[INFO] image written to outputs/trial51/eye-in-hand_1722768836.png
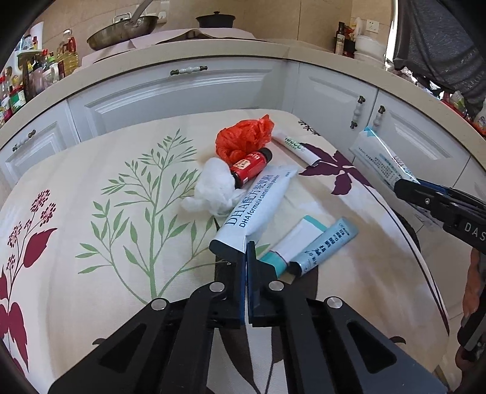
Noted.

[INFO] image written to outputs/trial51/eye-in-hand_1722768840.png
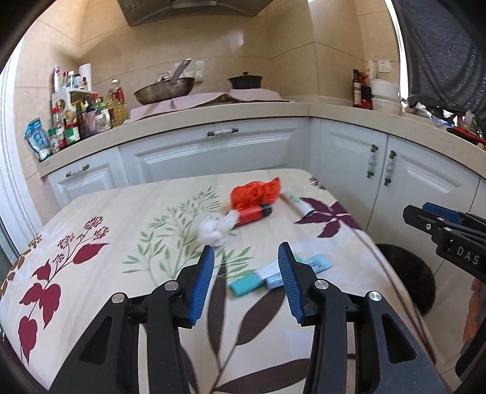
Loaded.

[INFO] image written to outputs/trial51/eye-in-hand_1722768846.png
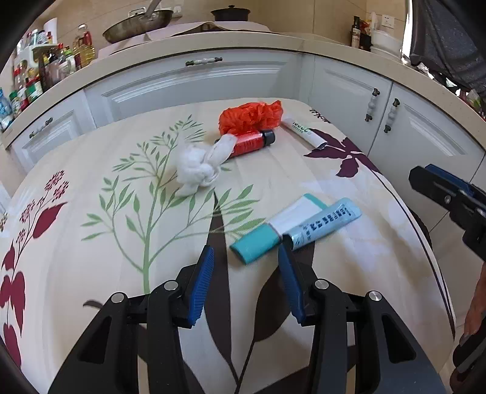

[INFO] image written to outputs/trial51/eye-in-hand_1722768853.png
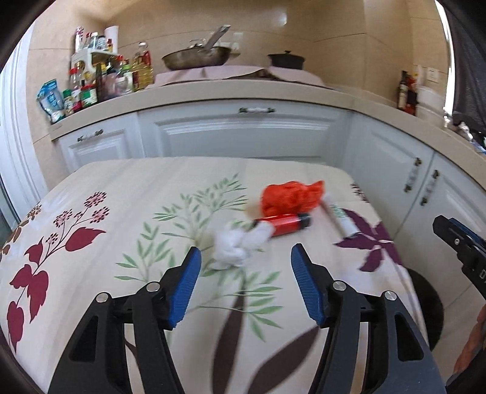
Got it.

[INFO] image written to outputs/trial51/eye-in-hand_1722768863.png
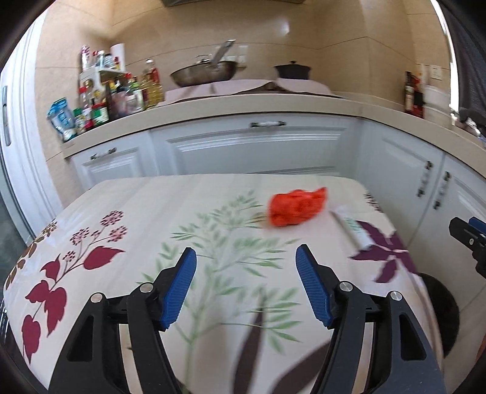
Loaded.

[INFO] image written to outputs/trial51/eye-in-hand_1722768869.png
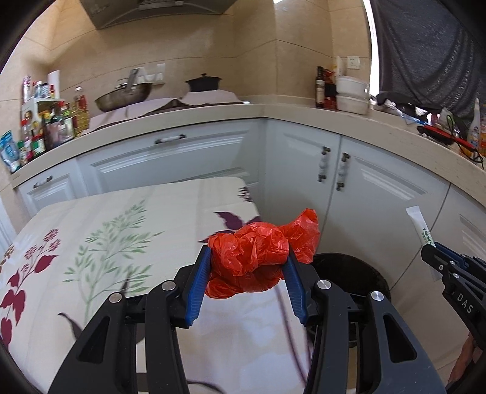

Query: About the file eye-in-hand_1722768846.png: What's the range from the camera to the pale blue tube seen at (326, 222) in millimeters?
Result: 131
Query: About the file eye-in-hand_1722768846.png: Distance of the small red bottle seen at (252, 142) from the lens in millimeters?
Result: 199
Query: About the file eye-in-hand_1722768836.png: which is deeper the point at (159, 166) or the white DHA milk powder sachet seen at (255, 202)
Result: point at (159, 166)
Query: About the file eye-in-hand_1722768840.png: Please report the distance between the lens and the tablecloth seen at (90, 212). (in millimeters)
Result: 355
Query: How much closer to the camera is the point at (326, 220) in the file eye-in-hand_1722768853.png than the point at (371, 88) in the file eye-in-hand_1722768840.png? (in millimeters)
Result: 455
